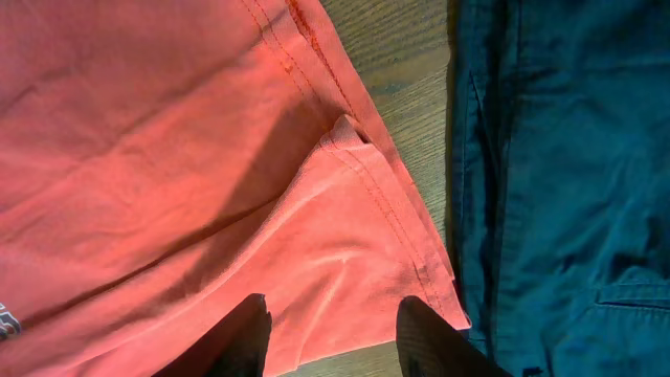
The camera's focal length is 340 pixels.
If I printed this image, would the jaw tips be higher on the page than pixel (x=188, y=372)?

yes

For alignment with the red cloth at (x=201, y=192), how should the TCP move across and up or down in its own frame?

3.4 inches left / 1.0 inches down

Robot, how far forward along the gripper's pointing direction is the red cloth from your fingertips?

5.1 inches

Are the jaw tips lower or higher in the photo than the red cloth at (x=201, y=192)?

lower

